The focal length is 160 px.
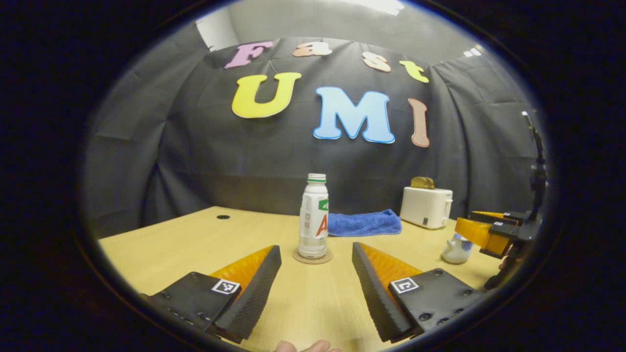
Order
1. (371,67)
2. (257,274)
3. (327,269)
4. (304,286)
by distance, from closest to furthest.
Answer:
(257,274) < (304,286) < (327,269) < (371,67)

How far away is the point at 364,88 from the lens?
1.950 feet

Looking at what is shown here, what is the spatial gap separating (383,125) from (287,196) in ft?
1.80

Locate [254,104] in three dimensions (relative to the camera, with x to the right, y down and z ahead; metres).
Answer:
(-0.262, -0.379, 0.592)

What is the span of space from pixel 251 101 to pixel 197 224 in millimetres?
620

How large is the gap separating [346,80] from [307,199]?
2.207 ft

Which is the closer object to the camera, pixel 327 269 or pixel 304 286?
pixel 304 286

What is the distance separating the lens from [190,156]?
0.60m

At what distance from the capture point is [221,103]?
588 millimetres

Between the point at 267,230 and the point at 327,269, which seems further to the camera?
the point at 267,230

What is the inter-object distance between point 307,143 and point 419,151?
551 millimetres

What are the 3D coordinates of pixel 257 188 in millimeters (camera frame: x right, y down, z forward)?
(-229, 50, 620)

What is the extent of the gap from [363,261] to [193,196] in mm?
839

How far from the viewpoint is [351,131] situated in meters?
0.60

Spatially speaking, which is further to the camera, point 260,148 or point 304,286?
point 260,148

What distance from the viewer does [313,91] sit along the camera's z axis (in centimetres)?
59.4

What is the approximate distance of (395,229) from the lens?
0.42 metres

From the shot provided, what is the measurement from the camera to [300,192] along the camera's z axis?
62.3 centimetres

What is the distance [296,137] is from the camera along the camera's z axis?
1.985 feet

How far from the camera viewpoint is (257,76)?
0.58m

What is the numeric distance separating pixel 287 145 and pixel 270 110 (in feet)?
0.66

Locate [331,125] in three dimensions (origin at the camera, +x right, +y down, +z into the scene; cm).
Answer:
(7.8, -24.6, 60.0)

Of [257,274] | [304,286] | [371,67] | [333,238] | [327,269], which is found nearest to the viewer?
[257,274]
